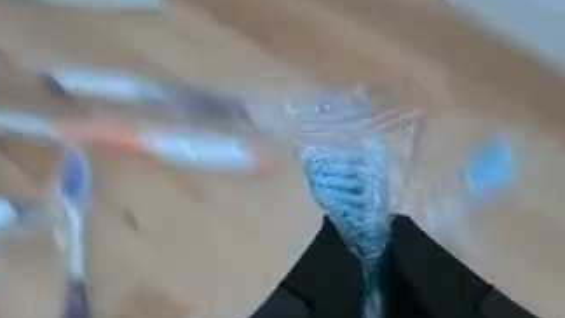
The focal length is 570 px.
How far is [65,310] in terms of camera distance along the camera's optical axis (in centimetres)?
27.2

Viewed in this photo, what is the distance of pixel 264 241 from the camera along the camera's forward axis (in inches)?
11.15

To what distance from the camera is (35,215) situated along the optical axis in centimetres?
29.3

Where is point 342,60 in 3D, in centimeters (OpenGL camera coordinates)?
(3.5, 5.7, -32.6)

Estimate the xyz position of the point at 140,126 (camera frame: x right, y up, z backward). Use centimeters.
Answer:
(-7.6, 1.7, -30.9)

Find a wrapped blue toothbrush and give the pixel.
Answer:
(351,182)

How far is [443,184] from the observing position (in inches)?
11.51

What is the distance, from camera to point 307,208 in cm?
29.0

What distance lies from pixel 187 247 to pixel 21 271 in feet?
0.260

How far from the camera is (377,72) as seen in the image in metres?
0.322

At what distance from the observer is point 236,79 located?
1.057ft

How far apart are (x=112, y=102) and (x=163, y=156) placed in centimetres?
4.5

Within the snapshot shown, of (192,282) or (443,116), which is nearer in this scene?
(192,282)

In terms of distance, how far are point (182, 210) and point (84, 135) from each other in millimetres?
69

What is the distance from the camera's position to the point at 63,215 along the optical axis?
290 millimetres

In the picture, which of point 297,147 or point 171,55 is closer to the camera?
point 297,147

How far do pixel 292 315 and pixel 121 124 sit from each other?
0.261 meters
